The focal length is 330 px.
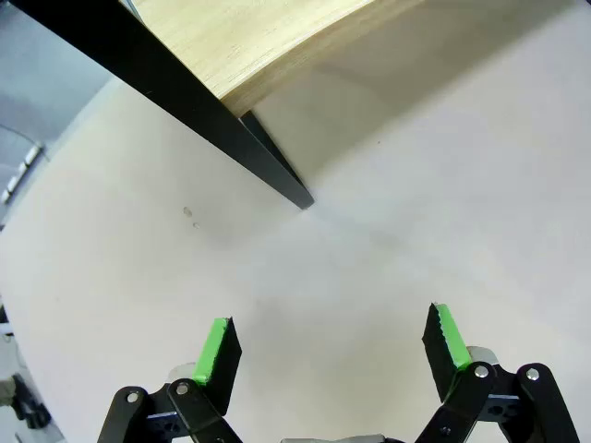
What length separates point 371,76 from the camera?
0.245 m

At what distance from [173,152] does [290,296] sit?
0.512 feet

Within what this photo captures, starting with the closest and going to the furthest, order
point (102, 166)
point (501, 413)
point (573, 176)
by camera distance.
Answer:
1. point (501, 413)
2. point (573, 176)
3. point (102, 166)

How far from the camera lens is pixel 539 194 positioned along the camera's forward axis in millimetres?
210

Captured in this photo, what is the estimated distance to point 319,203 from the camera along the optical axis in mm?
242

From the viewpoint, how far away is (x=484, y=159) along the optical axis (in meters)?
0.222

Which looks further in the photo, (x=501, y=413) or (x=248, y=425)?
(x=248, y=425)

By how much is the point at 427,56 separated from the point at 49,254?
1.359ft

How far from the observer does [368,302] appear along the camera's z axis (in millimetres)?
228

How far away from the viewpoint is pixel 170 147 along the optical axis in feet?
0.889

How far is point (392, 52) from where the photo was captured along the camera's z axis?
0.243m

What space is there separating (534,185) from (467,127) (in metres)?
0.070

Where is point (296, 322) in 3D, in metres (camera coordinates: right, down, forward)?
(0.001, 0.070, 0.236)

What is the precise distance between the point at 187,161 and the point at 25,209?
23.9cm

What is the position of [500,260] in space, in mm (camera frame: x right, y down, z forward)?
(150, 25, 213)

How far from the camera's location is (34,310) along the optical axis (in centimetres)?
29.0

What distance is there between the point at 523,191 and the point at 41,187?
1.555 ft

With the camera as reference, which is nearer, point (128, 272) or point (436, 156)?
point (436, 156)

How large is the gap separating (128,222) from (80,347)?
0.466 feet

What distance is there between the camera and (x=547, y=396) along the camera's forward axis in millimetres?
65

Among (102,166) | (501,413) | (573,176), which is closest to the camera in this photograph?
(501,413)

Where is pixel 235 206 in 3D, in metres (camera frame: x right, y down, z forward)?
(-0.046, -0.016, 0.254)

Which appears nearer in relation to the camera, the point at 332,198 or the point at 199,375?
the point at 199,375
